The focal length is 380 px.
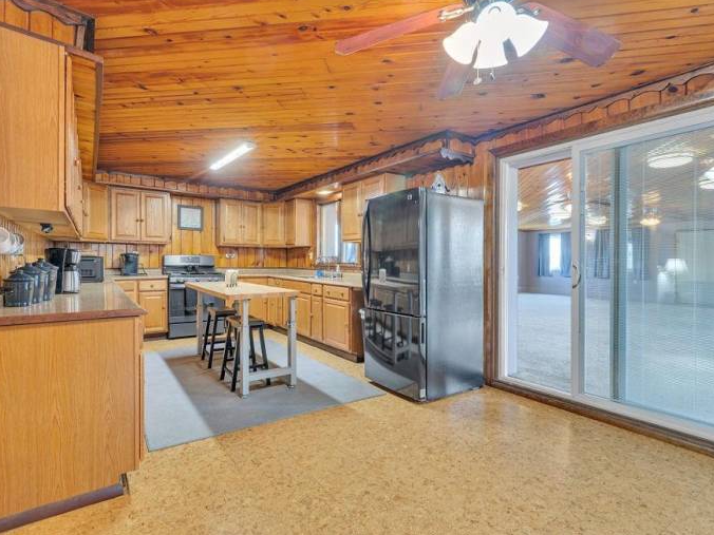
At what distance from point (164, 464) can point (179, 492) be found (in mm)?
315

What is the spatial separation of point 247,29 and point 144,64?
0.79m

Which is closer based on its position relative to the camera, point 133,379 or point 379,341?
point 133,379

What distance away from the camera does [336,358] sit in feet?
14.4

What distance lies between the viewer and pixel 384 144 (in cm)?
383

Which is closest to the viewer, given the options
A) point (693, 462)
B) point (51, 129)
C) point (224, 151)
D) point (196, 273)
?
point (51, 129)

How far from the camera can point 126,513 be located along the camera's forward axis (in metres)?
1.72

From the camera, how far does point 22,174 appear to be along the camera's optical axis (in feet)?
5.69

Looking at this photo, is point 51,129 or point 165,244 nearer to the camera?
point 51,129

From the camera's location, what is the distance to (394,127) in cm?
336

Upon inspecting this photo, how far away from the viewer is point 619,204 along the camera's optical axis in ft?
9.02

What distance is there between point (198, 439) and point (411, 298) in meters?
1.81

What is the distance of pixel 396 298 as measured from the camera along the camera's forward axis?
10.7 feet

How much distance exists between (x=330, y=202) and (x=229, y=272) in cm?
274

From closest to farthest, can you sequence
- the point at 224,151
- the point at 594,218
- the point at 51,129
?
the point at 51,129, the point at 594,218, the point at 224,151

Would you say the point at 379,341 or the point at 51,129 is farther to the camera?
the point at 379,341

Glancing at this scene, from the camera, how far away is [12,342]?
5.24 feet

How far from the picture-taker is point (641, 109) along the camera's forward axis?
2517 millimetres

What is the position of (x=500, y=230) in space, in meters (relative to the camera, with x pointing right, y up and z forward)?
(1.29, 0.33, 3.43)

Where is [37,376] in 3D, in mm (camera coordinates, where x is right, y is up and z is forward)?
(-1377, -470, 1647)

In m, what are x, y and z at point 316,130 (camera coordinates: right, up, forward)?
(-0.37, 1.25, 3.47)

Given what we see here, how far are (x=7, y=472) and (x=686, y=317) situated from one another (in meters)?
3.72

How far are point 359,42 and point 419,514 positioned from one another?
2063 millimetres
